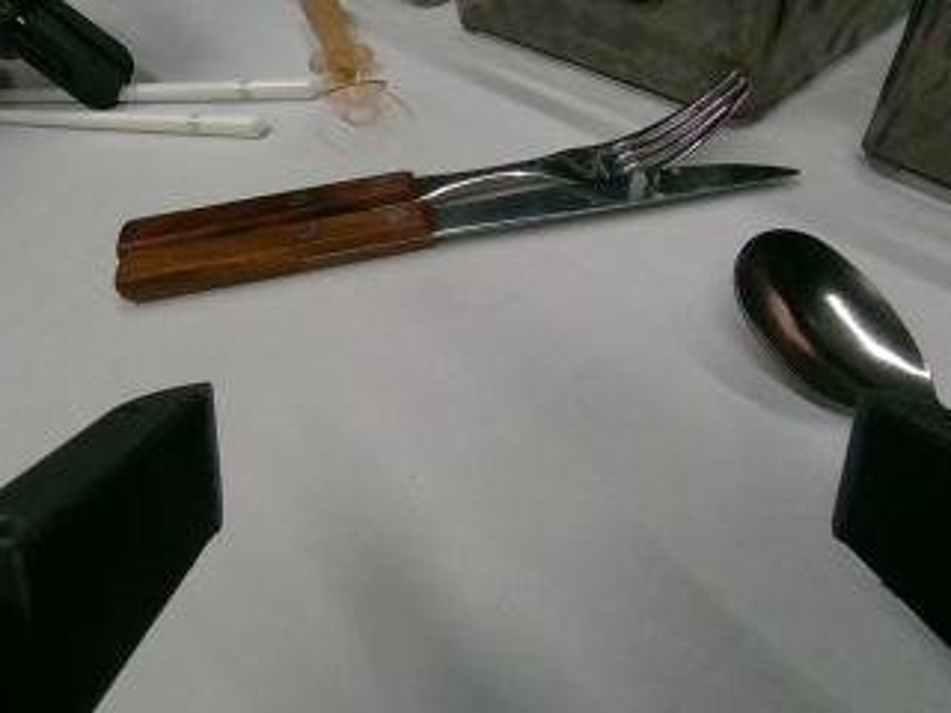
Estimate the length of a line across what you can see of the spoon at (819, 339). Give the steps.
True size ≈ 2.7 cm
Edges: (785, 369), (875, 291)
Apparent size = √((875 - 785)² + (369 - 291)²) = 119 px
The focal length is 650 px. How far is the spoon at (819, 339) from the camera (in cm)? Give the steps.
Depth = focal length × true size / apparent size = 650 × 2.7 / 119 = 14.7 cm
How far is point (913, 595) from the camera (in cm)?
7.7
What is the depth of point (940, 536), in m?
0.072
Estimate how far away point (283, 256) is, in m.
0.193
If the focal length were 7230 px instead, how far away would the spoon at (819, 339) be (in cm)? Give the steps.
Depth = focal length × true size / apparent size = 7230 × 2.7 / 119 = 164.0 cm
